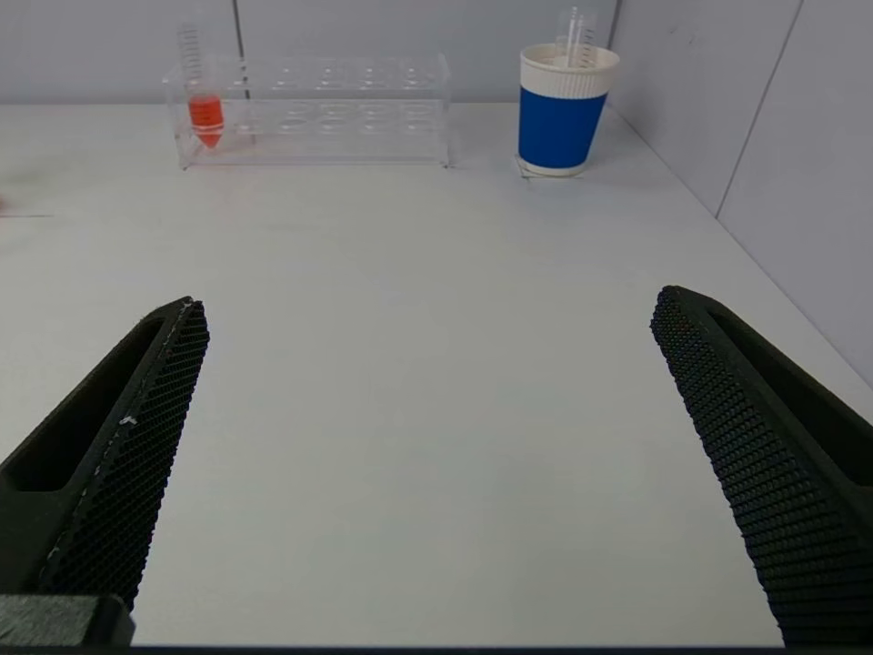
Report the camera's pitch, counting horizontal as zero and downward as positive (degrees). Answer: 38 deg.
